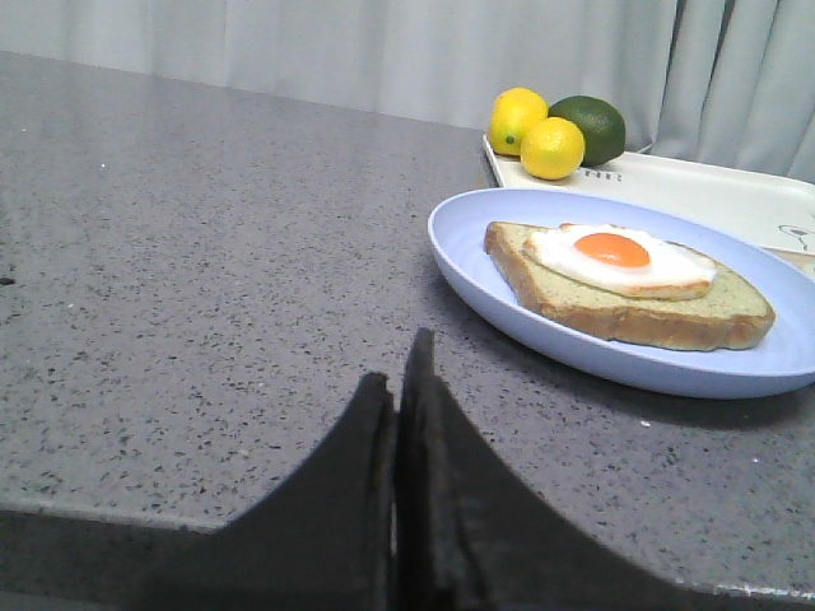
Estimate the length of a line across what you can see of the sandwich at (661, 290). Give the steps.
Physical span ~ 15.2 cm
Opposite edges: (493, 263), (772, 308)
Span in the image = sqrt((772 - 493)**2 + (308 - 263)**2) = 283 px
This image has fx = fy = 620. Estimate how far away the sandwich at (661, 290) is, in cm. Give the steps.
Distance = focal length * physical span / span in the image = 620 * 15.2 / 283 = 33.3 cm
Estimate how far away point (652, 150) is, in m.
0.792
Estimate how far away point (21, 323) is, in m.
0.260
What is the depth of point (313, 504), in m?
0.073
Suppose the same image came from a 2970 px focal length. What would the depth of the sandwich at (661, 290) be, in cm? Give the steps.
Distance = focal length * physical span / span in the image = 2970 * 15.2 / 283 = 159.5 cm
